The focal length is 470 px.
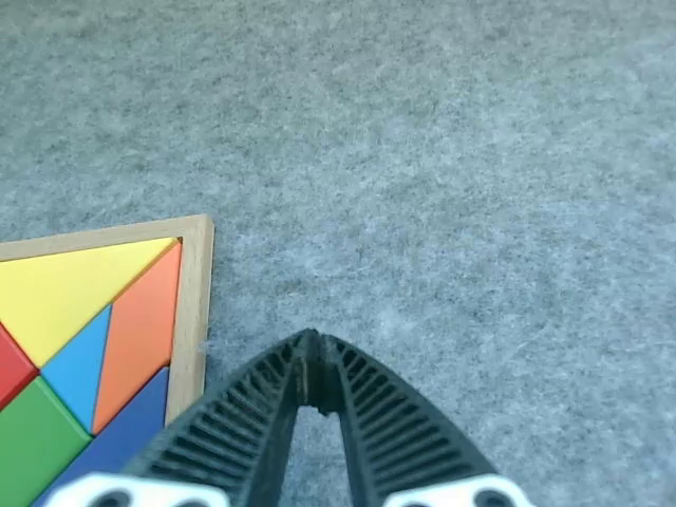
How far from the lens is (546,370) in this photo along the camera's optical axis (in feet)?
0.522

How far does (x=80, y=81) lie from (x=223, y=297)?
0.168 metres

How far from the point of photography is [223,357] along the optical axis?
0.177m

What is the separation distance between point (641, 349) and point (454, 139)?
0.357 ft

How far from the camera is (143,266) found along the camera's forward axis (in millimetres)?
190

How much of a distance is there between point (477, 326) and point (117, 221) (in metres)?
0.162

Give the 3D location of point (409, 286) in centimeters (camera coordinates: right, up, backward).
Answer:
(2.2, -1.2, -18.0)

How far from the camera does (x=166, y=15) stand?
282 mm

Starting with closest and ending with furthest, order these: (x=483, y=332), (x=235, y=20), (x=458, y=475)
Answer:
(x=458, y=475)
(x=483, y=332)
(x=235, y=20)

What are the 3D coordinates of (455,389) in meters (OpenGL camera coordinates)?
(0.035, -0.045, -0.160)

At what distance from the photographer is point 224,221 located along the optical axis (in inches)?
8.13

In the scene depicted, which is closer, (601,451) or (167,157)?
(601,451)

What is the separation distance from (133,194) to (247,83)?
8.0cm

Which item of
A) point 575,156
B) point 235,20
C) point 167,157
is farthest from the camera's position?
point 235,20

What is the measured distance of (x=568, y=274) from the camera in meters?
0.173

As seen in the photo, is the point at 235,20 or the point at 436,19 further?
the point at 235,20

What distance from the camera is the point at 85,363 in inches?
6.86

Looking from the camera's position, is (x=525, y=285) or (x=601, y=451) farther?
(x=525, y=285)

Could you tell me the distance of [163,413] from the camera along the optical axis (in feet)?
0.535

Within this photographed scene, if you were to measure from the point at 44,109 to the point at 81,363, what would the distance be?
0.160 meters

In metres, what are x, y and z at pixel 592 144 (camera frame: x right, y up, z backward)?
(0.100, 0.046, -0.199)

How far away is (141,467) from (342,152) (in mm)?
161

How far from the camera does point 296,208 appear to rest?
8.04 inches
